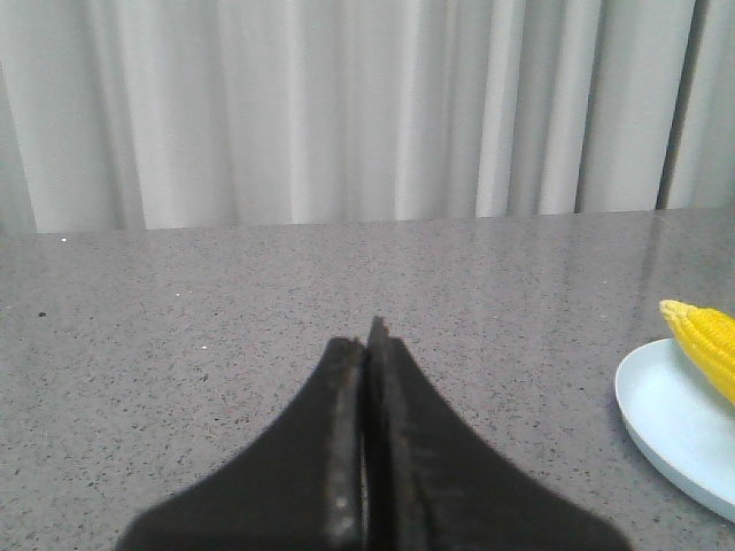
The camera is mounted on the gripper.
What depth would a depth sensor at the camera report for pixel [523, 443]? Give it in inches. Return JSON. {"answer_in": 13.8}
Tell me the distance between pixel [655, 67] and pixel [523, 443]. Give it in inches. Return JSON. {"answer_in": 21.6}
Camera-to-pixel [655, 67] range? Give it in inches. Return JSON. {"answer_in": 27.3}
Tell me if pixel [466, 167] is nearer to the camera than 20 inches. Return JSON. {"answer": false}
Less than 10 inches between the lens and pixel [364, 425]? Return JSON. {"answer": true}
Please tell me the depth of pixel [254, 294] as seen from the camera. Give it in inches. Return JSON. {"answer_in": 21.1}
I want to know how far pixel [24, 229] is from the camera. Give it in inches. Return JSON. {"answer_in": 27.3}
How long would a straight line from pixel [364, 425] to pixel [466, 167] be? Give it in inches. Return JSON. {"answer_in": 25.6}
